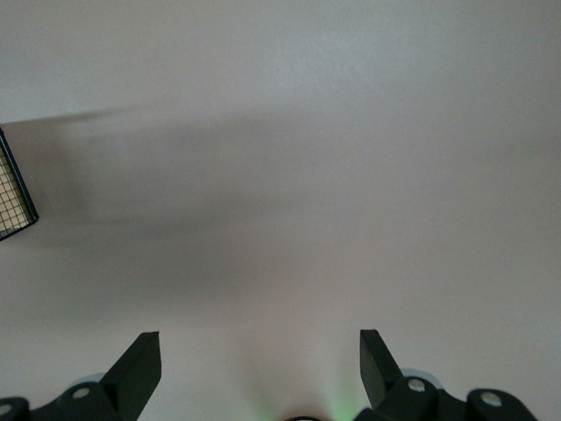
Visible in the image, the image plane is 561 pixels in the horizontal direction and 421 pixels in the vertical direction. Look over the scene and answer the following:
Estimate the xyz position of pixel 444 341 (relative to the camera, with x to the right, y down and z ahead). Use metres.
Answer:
(0.312, 0.249, 0.647)

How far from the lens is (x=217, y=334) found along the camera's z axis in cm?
63.3

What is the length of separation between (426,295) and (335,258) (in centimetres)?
18.6

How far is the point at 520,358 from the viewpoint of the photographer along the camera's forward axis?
2.175ft

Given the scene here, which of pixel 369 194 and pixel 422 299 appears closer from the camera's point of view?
pixel 369 194

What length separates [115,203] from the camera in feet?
1.792

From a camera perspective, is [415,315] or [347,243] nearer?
[347,243]

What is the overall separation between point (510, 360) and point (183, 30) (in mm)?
826

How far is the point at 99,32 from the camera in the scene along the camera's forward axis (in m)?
0.464

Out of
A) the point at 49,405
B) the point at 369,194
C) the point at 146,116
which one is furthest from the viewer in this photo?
the point at 369,194

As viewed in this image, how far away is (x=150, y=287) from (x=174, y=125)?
0.940 feet

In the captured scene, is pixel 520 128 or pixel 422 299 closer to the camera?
pixel 520 128

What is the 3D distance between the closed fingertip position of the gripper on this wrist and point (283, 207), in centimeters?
39.4

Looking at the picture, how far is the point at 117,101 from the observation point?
494 mm

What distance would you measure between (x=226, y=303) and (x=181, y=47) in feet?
1.384

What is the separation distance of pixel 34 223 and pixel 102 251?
11.3 cm

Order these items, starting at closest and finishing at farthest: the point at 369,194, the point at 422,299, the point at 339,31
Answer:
the point at 339,31 → the point at 369,194 → the point at 422,299

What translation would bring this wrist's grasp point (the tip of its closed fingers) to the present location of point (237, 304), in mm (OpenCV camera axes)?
(-70, 108, 449)

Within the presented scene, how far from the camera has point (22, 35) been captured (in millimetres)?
463

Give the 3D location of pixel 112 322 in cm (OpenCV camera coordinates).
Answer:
(-31.3, 20.3, 62.0)

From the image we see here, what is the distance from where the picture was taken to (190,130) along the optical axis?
20.07 inches

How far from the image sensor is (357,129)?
0.513 meters

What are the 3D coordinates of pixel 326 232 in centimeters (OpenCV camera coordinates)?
(7.3, 3.5, 56.8)

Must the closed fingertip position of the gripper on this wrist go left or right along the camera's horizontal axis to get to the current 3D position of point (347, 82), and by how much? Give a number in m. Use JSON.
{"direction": "right", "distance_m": 0.105}

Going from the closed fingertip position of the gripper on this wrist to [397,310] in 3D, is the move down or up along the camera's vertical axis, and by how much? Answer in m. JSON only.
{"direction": "down", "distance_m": 0.121}

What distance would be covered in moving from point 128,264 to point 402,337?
1.704 feet

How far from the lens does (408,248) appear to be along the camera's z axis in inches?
22.86
